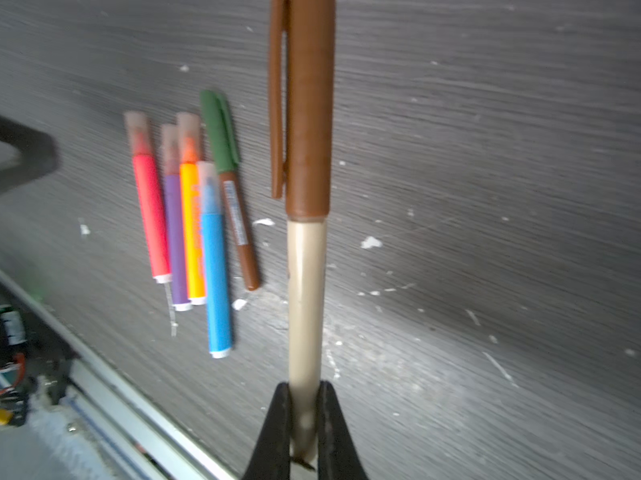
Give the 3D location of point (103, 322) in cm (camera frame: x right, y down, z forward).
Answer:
(-21.1, 7.5, 24.8)

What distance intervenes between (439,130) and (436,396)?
0.138 meters

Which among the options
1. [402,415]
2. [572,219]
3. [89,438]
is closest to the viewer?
[572,219]

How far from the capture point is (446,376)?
153 millimetres

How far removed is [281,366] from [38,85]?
373 millimetres

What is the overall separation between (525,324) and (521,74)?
0.381 ft

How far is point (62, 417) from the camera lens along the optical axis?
264 millimetres

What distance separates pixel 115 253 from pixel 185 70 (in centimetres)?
16.3

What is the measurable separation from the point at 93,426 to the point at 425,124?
1.241 ft

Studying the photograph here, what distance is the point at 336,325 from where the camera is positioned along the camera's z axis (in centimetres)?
17.2

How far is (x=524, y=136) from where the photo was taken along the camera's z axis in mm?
139

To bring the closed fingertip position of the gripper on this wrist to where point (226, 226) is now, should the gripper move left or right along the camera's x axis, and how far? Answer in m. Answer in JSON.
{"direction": "left", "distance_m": 0.064}

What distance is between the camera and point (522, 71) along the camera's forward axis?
5.46 inches

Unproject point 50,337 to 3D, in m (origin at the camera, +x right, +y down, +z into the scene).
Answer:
(-0.284, 0.096, 0.265)

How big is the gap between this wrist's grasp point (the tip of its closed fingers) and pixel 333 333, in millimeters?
81

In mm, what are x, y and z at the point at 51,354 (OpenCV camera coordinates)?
(-278, 111, 260)

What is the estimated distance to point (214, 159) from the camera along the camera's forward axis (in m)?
0.187

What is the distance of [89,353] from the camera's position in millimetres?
254

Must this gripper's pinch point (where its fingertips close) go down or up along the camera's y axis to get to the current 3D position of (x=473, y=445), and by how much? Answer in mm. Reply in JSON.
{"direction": "down", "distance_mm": 52}

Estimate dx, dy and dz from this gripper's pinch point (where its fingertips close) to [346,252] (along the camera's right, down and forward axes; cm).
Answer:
(2.2, -4.4, 7.5)

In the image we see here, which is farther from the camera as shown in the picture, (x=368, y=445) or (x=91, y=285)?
(x=91, y=285)

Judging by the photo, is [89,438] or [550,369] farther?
[89,438]

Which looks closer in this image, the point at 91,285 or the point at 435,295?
the point at 435,295

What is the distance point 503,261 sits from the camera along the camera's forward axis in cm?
14.3

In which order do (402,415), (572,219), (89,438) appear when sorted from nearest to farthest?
(572,219)
(402,415)
(89,438)

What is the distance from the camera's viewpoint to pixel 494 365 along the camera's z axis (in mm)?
145

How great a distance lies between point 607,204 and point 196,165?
0.233 meters
